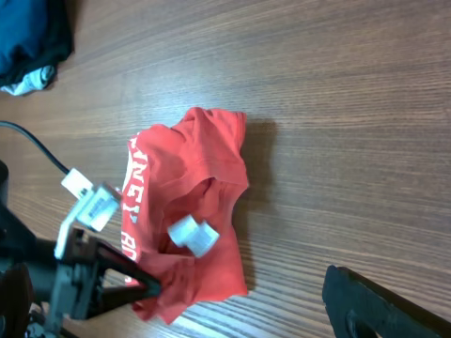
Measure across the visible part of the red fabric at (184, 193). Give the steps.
True size ≈ 22.1 cm
Endpoints: (183, 310), (185, 115)
Size in the image = √((185 − 183)² + (310 − 115)²) = 195 px
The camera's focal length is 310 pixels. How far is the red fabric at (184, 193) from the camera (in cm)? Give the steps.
Depth = focal length × true size ÷ size in the image = 310 × 22.1 ÷ 195 = 35.1 cm
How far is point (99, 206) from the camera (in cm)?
27.4
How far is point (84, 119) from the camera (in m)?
0.549
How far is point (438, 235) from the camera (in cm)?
25.2
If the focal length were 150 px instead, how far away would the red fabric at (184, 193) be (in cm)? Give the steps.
Depth = focal length × true size ÷ size in the image = 150 × 22.1 ÷ 195 = 17.0 cm
